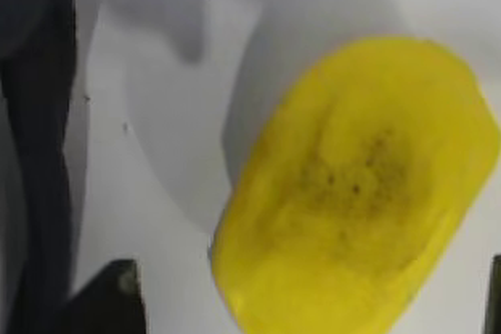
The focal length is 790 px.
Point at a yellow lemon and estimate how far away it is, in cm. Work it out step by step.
Position in the image: (373, 158)
Endpoints: (259, 139), (440, 252)
Apparent span = √((440 − 259)² + (252 − 139)²) = 213 px
Physical span ≈ 4.0 cm
Distance from the camera = focal length × physical span ÷ apparent span = 790 × 4.0 ÷ 213 = 14.8 cm
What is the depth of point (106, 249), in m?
0.20
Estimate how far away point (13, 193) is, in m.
0.20
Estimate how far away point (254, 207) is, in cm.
14.4
